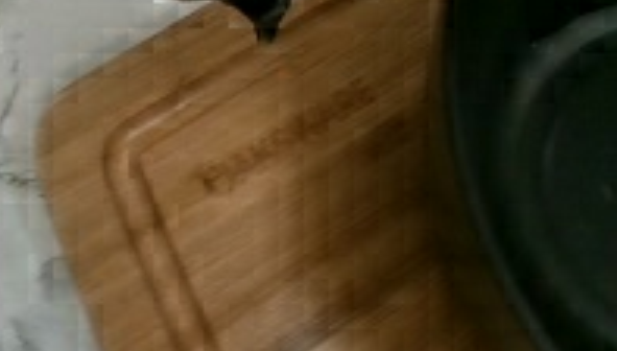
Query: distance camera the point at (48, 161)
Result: 22.6 cm
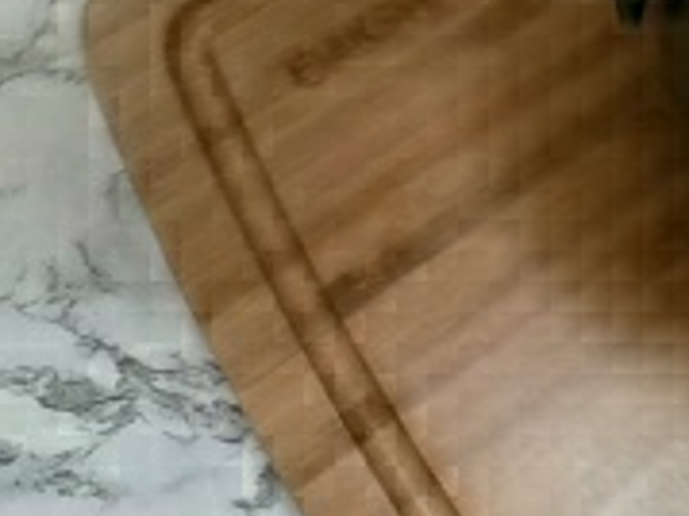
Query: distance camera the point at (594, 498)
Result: 22.8 cm
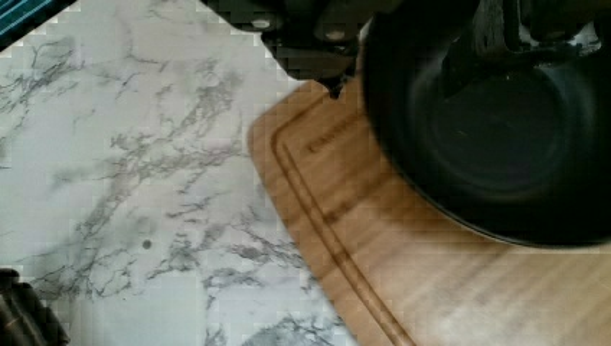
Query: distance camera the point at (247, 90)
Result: 32.3 cm
